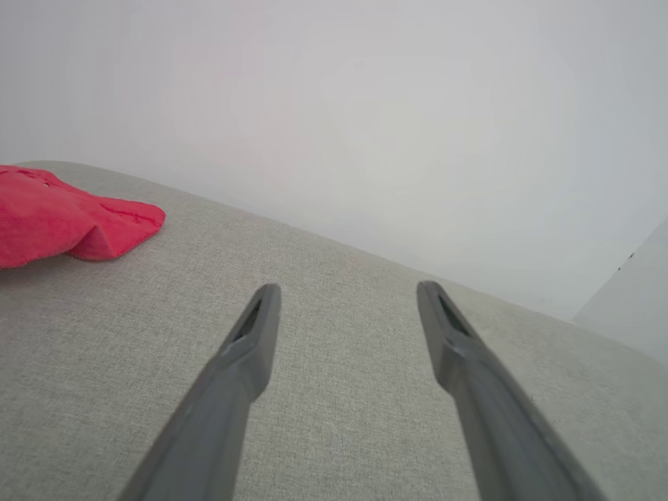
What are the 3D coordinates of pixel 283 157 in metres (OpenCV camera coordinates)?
(-0.085, -0.157, 0.590)

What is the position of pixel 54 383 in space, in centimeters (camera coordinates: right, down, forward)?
(-16.2, 7.7, 19.7)

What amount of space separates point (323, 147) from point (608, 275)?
0.680 meters

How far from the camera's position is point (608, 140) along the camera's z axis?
0.572m

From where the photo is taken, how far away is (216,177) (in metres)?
0.609

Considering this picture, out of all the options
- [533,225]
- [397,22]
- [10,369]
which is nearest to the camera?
[10,369]

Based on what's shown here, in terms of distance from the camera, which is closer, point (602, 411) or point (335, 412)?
point (335, 412)

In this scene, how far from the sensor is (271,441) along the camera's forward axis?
207 mm

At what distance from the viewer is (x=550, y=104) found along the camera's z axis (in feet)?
1.788

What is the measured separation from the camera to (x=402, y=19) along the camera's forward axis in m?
0.492

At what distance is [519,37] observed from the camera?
501 mm

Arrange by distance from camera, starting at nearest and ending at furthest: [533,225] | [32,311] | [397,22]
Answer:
[32,311], [397,22], [533,225]

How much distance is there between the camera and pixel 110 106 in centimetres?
55.5

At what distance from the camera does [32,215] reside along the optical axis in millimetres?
218

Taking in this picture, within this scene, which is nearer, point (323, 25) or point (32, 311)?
point (32, 311)

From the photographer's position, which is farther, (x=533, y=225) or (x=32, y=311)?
(x=533, y=225)

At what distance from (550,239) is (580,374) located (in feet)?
1.165

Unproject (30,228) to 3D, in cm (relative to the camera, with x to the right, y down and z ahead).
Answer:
(-18.9, -1.4, 21.6)

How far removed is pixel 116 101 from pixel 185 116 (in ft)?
0.351

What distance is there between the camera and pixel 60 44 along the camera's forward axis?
0.514 meters

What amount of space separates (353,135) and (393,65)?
0.119m

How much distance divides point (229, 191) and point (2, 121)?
37.8cm

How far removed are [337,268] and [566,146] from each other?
0.485 meters
